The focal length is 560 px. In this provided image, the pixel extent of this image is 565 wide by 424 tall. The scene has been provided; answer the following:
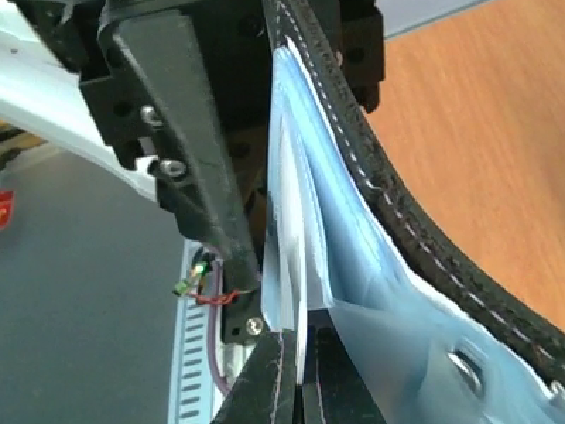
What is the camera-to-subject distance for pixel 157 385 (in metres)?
0.503

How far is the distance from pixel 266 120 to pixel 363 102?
0.044 m

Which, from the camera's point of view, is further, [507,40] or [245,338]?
[507,40]

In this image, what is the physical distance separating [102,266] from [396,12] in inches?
18.54

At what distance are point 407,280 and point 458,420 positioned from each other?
0.022 m

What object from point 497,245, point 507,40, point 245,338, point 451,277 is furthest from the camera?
point 507,40

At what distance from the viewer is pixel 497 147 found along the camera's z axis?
48.7 centimetres

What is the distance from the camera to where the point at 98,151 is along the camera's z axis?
42.6 cm

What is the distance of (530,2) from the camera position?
1.863 feet

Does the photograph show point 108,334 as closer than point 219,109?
No

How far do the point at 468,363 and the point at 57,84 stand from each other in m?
0.416

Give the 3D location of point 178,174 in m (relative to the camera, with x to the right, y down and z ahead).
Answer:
(-0.032, -0.012, 0.174)

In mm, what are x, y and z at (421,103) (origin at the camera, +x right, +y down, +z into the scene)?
(141, -110, 554)

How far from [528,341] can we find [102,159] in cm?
40.3

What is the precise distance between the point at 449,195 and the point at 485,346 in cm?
42.2

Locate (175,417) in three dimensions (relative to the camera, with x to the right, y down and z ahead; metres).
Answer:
(-0.088, 0.170, 0.477)

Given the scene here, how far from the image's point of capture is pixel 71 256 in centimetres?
65.1

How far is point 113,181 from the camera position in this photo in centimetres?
69.8

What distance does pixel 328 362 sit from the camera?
0.267 feet

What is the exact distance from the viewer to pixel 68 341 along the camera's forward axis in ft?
1.897

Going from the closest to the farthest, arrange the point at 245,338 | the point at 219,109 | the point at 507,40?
the point at 219,109
the point at 245,338
the point at 507,40

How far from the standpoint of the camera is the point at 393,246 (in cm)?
8.6

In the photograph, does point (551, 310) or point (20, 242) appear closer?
point (551, 310)
